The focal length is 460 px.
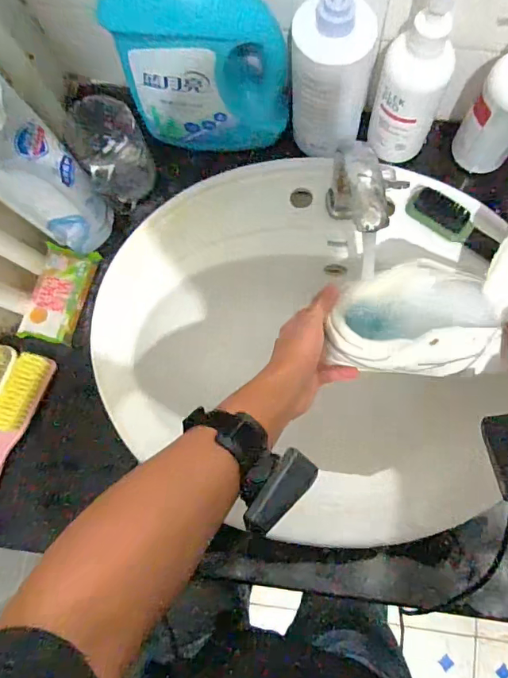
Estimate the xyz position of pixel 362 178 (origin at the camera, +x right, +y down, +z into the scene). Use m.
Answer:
(0.102, -0.150, 0.423)

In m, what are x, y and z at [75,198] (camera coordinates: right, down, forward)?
(-0.185, -0.147, 0.501)

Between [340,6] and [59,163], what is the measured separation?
30.3cm

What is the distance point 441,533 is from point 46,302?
20.35 inches

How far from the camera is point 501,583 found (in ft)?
1.57

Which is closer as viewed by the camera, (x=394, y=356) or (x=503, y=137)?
(x=394, y=356)

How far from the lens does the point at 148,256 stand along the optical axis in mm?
562

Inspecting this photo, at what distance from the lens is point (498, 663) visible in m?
1.09

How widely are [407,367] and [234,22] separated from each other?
1.259ft

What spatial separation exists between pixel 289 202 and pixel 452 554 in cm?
44.7

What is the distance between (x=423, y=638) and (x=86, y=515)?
1237mm

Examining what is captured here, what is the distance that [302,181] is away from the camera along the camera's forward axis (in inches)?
22.01

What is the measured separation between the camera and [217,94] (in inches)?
19.84

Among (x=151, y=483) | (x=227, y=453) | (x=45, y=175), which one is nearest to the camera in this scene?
(x=151, y=483)

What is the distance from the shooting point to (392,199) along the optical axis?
551mm

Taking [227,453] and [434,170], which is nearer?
[227,453]

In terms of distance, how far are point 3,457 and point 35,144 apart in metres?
0.33

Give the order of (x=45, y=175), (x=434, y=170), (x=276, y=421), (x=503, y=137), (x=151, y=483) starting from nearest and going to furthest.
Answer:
(x=151, y=483)
(x=276, y=421)
(x=45, y=175)
(x=503, y=137)
(x=434, y=170)

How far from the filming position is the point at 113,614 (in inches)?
10.95

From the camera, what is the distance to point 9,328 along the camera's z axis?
1.905 ft

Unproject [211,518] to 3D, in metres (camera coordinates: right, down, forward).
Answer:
(-0.030, 0.132, 0.340)

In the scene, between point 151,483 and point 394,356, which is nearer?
point 151,483

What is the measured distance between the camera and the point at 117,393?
537mm
